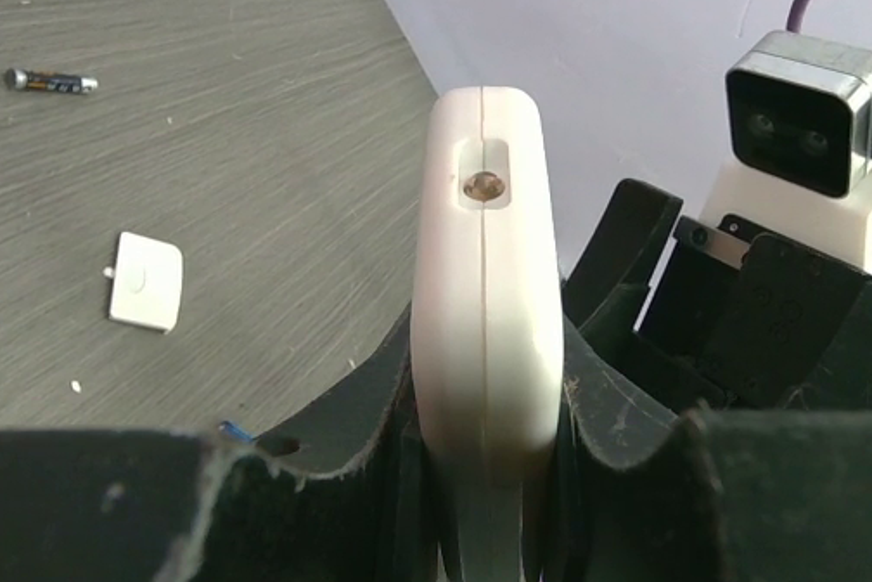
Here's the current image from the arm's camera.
The small white cover seen at (147,279) less wide than 1 cm? (yes/no)

no

